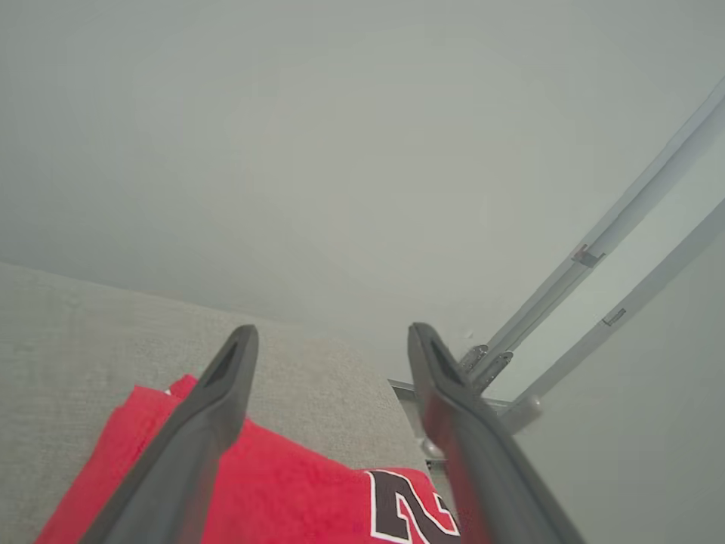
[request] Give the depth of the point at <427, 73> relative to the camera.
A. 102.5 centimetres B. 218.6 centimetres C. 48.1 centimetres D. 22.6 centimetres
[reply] C.
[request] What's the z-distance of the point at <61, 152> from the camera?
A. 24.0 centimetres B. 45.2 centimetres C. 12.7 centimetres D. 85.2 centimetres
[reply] B.
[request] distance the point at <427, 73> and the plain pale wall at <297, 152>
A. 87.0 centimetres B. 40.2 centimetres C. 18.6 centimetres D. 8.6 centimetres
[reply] C.
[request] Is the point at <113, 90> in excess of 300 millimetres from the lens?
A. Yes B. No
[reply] A.
